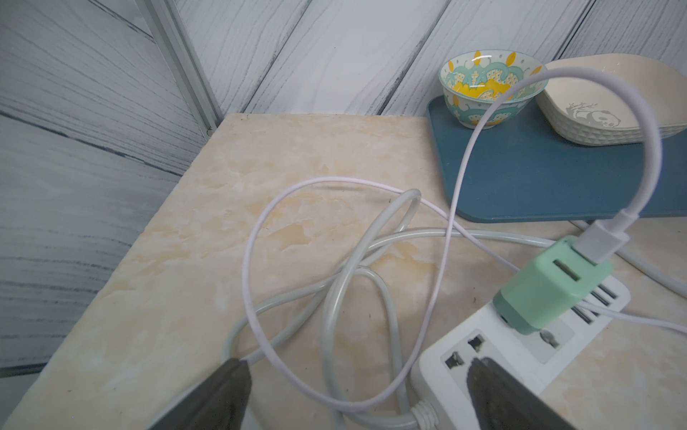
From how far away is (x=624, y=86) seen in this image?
9.6cm

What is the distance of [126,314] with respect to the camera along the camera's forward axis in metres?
0.189

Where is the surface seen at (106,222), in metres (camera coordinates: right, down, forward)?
(-0.261, -0.006, 0.255)

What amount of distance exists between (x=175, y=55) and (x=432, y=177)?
1.184 feet

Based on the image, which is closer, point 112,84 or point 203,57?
point 112,84

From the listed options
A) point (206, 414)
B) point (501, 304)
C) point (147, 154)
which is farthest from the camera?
point (147, 154)

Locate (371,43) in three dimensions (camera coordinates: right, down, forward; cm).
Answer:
(2.6, -22.9, 31.9)

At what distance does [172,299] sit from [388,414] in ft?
0.599

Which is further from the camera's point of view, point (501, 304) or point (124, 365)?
point (124, 365)

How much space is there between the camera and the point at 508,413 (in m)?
0.070

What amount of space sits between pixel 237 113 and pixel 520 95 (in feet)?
1.326

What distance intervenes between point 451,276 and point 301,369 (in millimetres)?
134

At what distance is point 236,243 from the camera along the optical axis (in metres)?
0.227

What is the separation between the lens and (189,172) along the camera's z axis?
29.3 cm

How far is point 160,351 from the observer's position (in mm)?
172

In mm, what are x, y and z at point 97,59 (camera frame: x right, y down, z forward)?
(-265, -164, 251)

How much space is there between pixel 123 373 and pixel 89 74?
10.78 inches

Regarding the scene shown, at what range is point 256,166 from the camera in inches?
11.73

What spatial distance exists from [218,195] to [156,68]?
0.195 m

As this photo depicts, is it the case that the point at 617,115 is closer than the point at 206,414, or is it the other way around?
the point at 206,414

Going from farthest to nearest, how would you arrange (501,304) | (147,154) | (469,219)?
(147,154), (469,219), (501,304)

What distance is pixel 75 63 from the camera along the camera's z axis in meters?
0.232

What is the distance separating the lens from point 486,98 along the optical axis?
319mm
